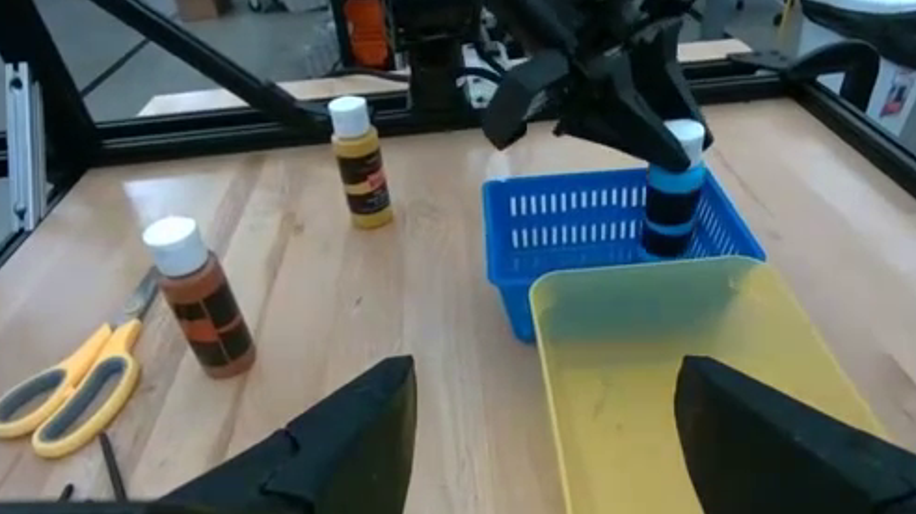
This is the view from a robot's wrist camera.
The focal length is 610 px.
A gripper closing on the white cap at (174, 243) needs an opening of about 26mm.
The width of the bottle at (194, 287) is 31mm.
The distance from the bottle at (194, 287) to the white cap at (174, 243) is 28mm.
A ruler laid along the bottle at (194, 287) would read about 101mm.
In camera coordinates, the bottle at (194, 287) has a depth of 324mm.
